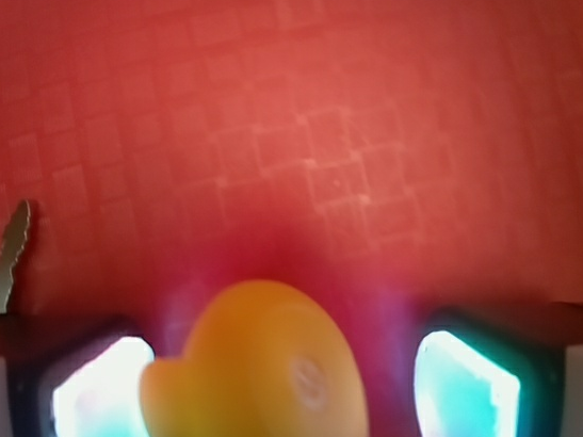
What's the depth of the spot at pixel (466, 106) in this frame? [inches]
~2.8 inches
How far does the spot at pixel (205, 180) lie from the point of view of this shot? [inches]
~2.8 inches
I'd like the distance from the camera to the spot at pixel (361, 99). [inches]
~2.8 inches
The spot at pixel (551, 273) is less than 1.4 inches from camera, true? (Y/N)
N
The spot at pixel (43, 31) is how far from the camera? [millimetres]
~70 millimetres
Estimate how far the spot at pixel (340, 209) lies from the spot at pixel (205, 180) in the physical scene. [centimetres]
~2.8 centimetres
